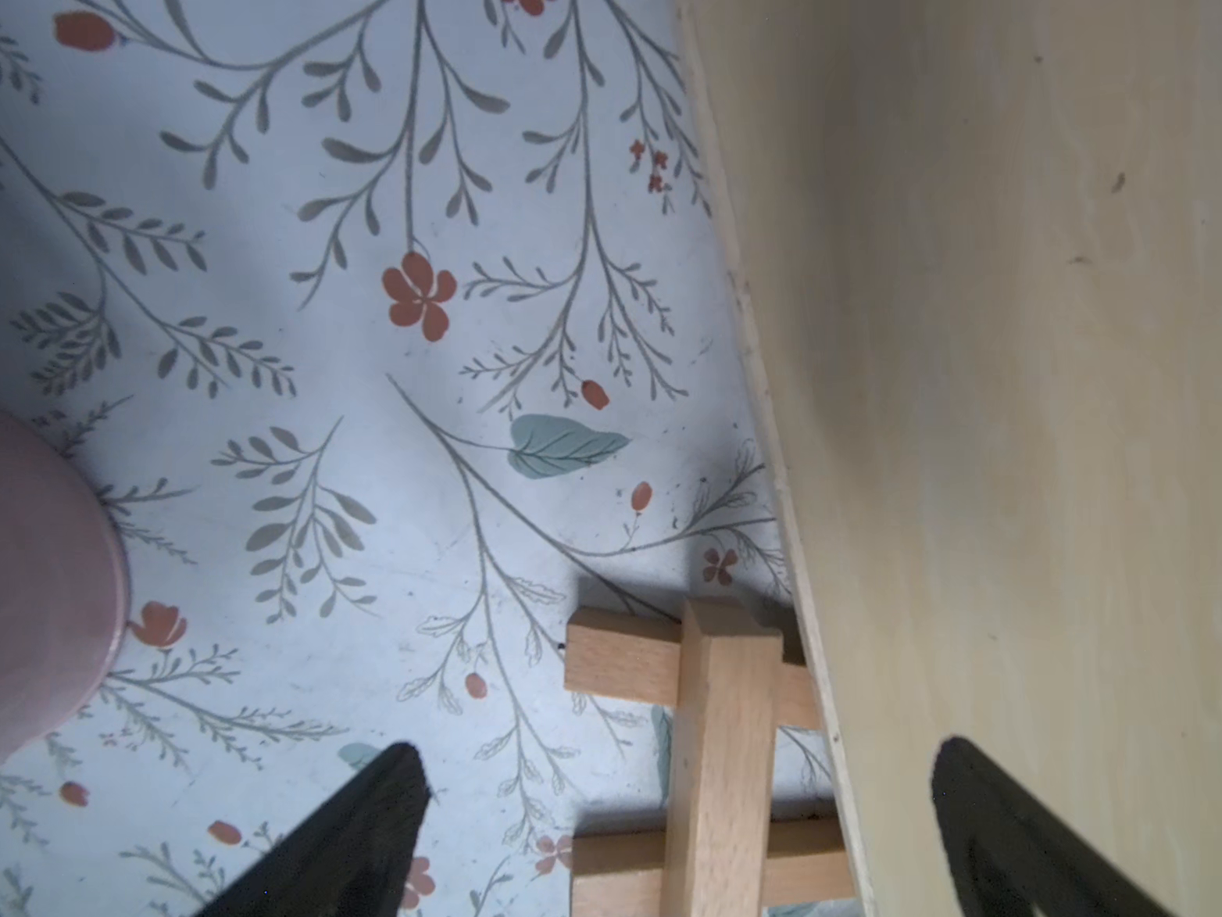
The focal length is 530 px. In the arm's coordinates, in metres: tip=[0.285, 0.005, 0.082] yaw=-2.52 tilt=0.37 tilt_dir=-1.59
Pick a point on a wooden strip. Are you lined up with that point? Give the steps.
Wooden strip: pixel (620, 650)
Spot straight below the gripper: (628, 622)
Gap right in the image: about -0.003 m
Gap up in the image: about -0.006 m
Image right, in the arm's axes = (cos(yaw), sin(yaw)) = (cos(-2.52), sin(-2.52)) = (-0.813, -0.582)
Image up, in the arm's axes = (-sin(yaw), cos(yaw)) = (0.582, -0.813)
Move = gap right * image right + gap up * image up = -0.003 * (-0.813, -0.582) + (-0.006) * (0.582, -0.813) = (-0.001, 0.007) m
New position = tip + move = (0.285, 0.005) + (-0.001, 0.007) = (0.284, 0.012) m
Distance to move = sqrt((-0.001)^2 + 0.007^2) = 0.007 m
Lined up (within 0.02 m)? 0.007 < 0.02, so yes
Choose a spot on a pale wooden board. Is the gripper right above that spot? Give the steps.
Pale wooden board: pixel (1089, 395)
Spot straight below the gripper: (628, 622)
Gap right in the image: about 0.124 m
Gap up in the image: about 0.059 m
Image right, in the arm's axes = (cos(yaw), sin(yaw)) = (cos(-2.52), sin(-2.52)) = (-0.813, -0.582)
Image up, in the arm's axes = (-sin(yaw), cos(yaw)) = (0.582, -0.813)
Move = gap right * image right + gap up * image up = 0.124 * (-0.813, -0.582) + 0.059 * (0.582, -0.813) = (-0.066, -0.120) m
New position = tip + move = (0.285, 0.005) + (-0.066, -0.120) = (0.219, -0.115) m
Distance to move = sqrt((-0.066)^2 + (-0.120)^2) = 0.137 m
Lined up (within 0.02 m)? 0.137 >= 0.02, so no
